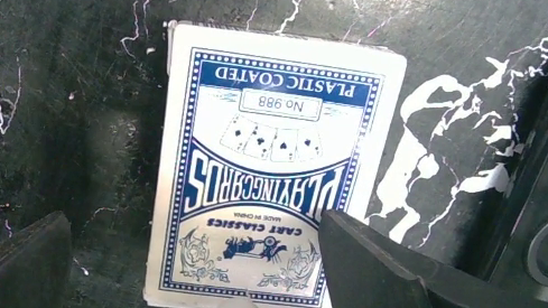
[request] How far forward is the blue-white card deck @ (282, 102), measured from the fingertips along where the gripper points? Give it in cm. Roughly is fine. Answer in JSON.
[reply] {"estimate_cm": 2}
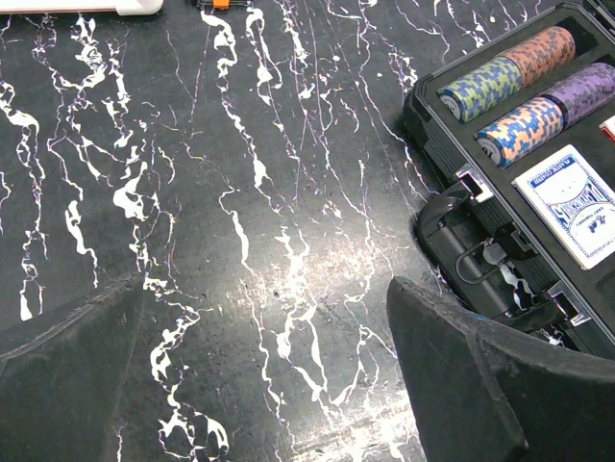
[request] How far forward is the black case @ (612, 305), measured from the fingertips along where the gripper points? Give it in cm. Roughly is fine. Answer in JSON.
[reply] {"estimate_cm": 9}
